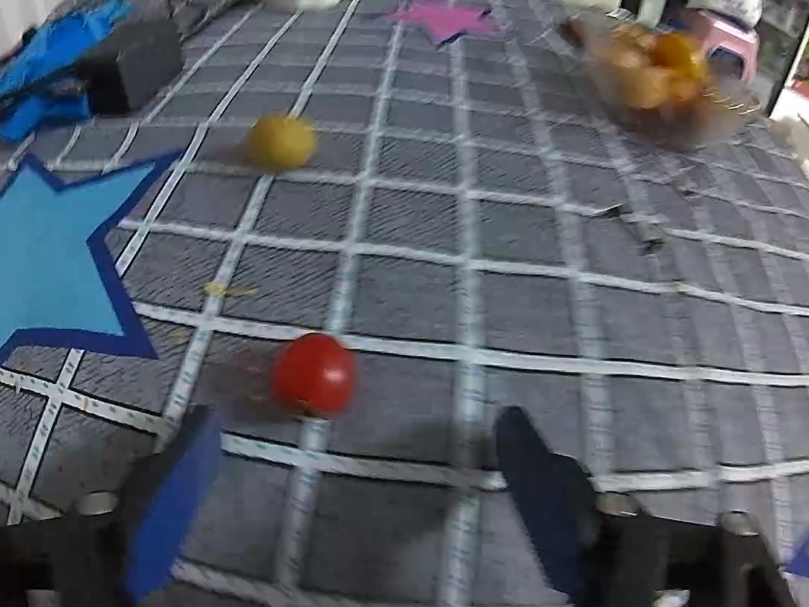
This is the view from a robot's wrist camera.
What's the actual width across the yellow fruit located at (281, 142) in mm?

29

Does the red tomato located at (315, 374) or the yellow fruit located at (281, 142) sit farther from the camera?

yellow fruit

